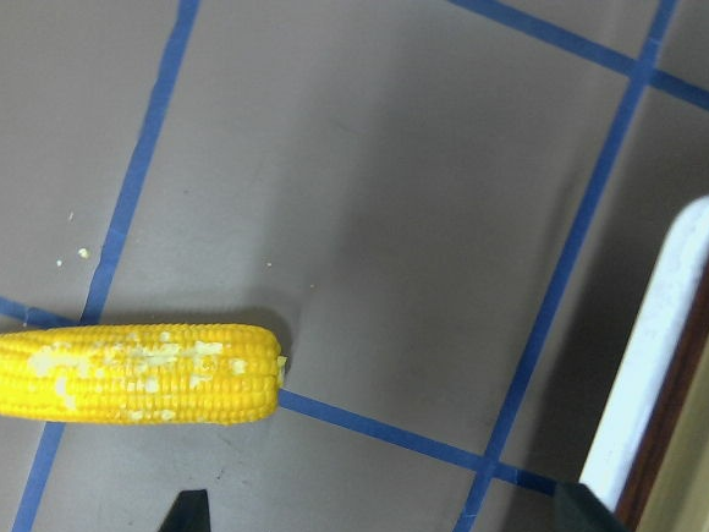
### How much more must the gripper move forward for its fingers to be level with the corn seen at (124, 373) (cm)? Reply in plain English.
The gripper's remaining advance to be level with the corn seen at (124, 373) is 10.9 cm.

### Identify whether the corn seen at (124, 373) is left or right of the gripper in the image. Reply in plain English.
Horizontally, the corn seen at (124, 373) is offset from the gripper to the left.

